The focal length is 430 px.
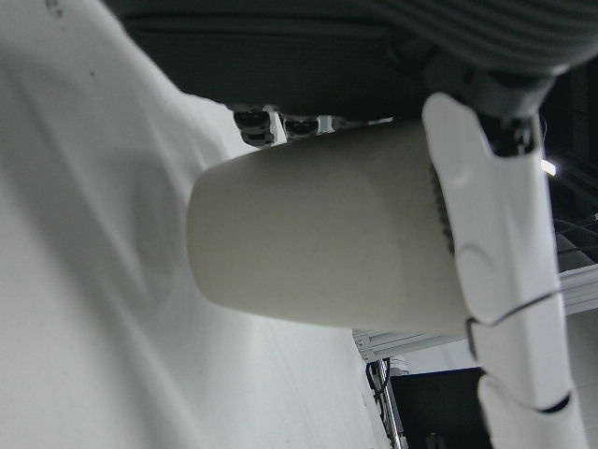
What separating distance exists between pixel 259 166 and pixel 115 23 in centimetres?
10.6

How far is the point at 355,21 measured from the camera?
70mm

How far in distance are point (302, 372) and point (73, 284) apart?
0.775 feet

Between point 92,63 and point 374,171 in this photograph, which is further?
point 92,63

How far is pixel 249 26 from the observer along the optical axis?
2.89 inches

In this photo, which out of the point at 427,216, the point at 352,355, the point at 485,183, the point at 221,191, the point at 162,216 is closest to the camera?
the point at 485,183

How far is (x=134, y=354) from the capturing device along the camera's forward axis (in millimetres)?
130

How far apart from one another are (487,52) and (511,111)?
0.043ft

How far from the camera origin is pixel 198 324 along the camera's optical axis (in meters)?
0.18

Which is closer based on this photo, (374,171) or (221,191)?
(374,171)

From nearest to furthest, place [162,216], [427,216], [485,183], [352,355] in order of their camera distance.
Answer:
[485,183] → [427,216] → [162,216] → [352,355]

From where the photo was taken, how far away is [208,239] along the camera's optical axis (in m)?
0.13

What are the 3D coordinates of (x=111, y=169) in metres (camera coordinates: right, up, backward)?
(-0.064, 0.018, -0.146)

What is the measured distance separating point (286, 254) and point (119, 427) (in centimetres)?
6.4

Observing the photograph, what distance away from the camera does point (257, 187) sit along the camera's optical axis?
0.410ft

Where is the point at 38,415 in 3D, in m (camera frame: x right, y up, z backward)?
(-0.056, -0.041, -0.091)

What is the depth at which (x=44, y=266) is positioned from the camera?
4.12 inches

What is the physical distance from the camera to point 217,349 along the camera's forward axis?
18.7 cm

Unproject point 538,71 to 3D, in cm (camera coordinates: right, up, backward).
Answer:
(3.3, 2.1, -6.1)

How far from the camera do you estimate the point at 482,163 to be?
0.07 meters

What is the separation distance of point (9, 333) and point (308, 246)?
0.228 ft

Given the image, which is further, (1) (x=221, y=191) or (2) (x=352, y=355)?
(2) (x=352, y=355)

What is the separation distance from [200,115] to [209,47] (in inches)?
7.21
